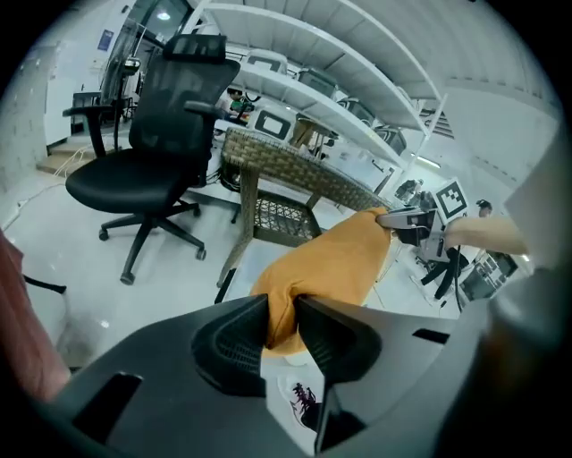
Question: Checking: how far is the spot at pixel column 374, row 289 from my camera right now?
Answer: 107.5 cm

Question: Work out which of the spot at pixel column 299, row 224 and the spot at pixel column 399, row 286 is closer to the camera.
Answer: the spot at pixel column 299, row 224

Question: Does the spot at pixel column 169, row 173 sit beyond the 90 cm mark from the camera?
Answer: no

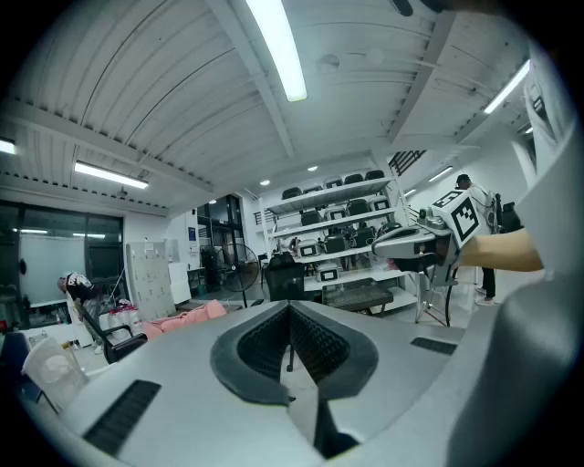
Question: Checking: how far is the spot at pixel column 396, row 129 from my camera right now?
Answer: 152.7 cm

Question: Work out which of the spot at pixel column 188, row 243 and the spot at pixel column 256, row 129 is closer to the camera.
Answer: the spot at pixel column 256, row 129

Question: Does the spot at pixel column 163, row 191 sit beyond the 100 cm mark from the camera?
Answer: yes

